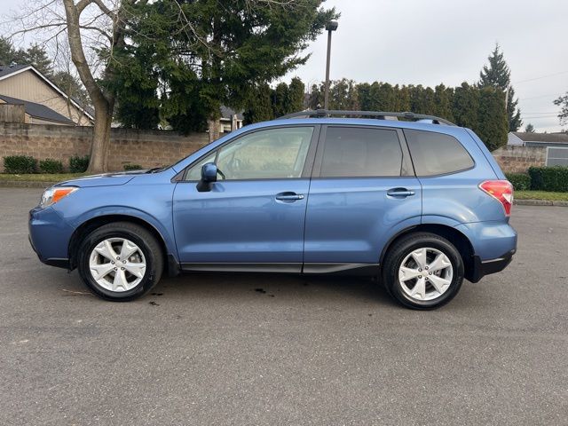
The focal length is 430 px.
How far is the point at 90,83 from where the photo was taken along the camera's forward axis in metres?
15.1

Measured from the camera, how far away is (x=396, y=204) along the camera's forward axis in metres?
3.90

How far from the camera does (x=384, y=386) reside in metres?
2.79

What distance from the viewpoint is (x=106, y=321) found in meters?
3.63

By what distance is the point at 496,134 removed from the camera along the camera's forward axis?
1836cm

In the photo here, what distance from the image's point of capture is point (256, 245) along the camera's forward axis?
394cm

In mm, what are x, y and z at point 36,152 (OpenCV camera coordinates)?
(-9778, -2405, 16859)

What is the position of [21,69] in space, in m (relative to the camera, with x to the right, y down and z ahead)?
(-18.83, -10.29, 30.59)

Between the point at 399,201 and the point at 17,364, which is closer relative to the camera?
the point at 17,364

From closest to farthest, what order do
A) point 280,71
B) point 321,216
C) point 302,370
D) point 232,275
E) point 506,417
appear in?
1. point 506,417
2. point 302,370
3. point 321,216
4. point 232,275
5. point 280,71

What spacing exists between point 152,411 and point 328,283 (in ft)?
8.81

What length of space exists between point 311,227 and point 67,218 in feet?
7.40

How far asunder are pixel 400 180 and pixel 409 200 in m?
0.20

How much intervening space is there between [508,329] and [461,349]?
692 mm

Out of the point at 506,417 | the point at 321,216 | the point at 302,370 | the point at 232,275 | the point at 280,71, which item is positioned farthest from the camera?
the point at 280,71

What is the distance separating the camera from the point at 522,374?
2967 millimetres

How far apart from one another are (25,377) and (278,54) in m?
12.4

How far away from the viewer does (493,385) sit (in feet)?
9.26

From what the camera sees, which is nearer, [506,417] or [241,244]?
[506,417]

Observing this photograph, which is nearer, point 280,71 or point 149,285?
point 149,285

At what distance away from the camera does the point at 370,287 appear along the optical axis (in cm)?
475

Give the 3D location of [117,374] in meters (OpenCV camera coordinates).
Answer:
(-1.11, 1.08, 2.84)

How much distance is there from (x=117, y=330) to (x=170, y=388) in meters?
1.01
